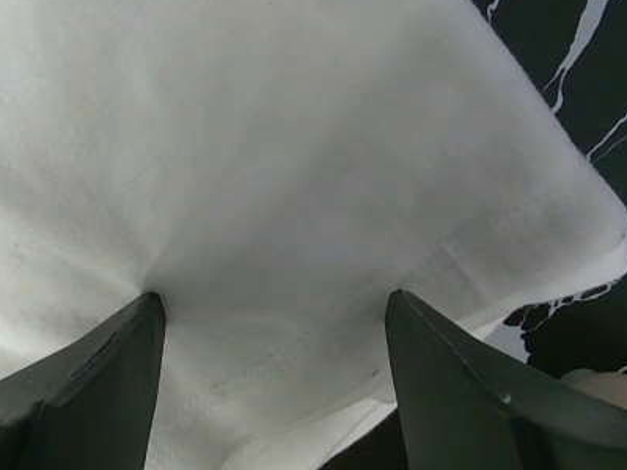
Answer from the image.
Prompt: Distance between the spot at (79, 400) and the spot at (8, 14) please
A: 3 in
B: 6 in
Response: A: 3 in

Prompt: Distance between the spot at (242, 216) and the spot at (30, 175) please
Response: 2 in

Prompt: Distance between the spot at (151, 447) and the spot at (476, 343) please
A: 15 in
B: 8 in
C: 4 in
Response: C: 4 in

Prompt: distance from camera to the spot at (242, 216)?
A: 5 in
B: 11 in
Response: A: 5 in

Prompt: I'm trying to figure out if the spot at (8, 14) or the spot at (151, 447) is closer to the camera. Which?
A: the spot at (151, 447)
B: the spot at (8, 14)
Response: B: the spot at (8, 14)

Prompt: Compared with the spot at (476, 343), is the spot at (79, 400) farther from the camera?
A: Yes
B: No
Response: B: No

Prompt: The spot at (200, 118) — depth?
A: 3 in
B: 2 in
C: 1 in
D: 5 in
Response: D: 5 in

